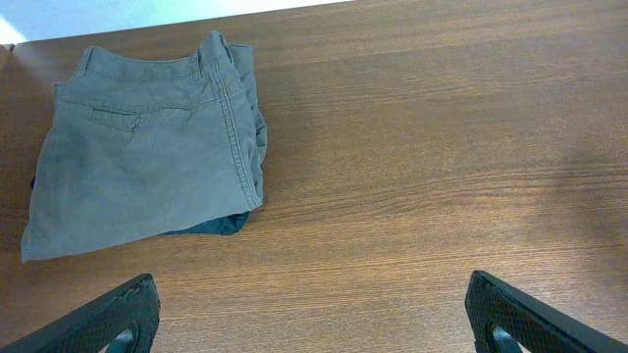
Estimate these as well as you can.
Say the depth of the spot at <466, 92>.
47.3 centimetres
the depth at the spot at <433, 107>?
46.5 centimetres
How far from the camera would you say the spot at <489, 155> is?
42.4 centimetres
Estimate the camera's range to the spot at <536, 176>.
40.5 centimetres
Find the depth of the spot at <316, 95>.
49.1 centimetres
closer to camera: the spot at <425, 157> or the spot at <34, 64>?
the spot at <425, 157>
